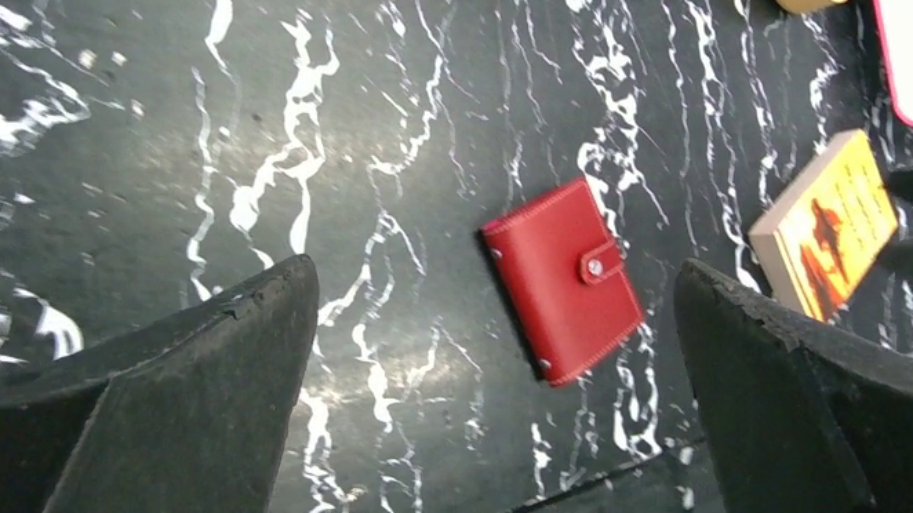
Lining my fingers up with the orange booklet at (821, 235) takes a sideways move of 27.0 centimetres right.
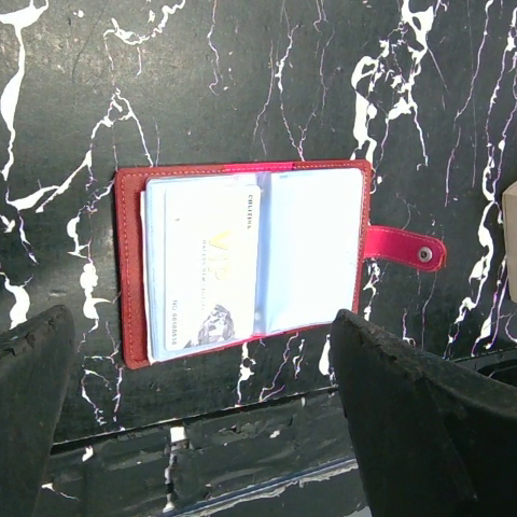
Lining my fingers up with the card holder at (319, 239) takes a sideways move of 6.7 centimetres right.
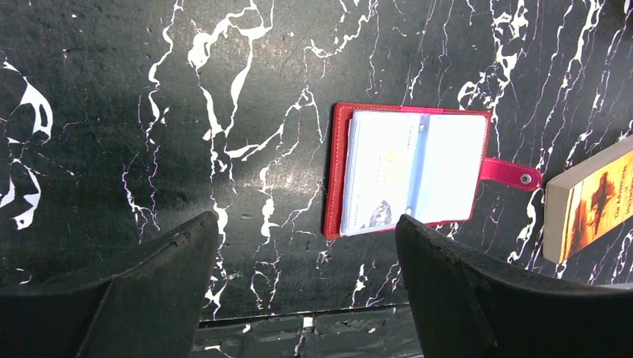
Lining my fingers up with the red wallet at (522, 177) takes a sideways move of 19.3 centimetres right.
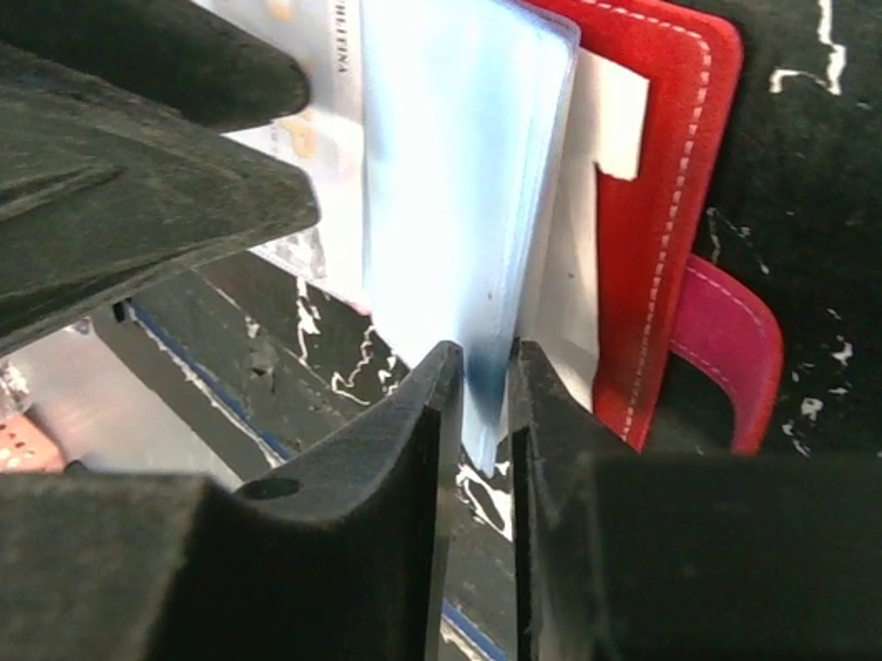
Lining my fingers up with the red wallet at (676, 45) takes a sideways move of 3.3 centimetres right.
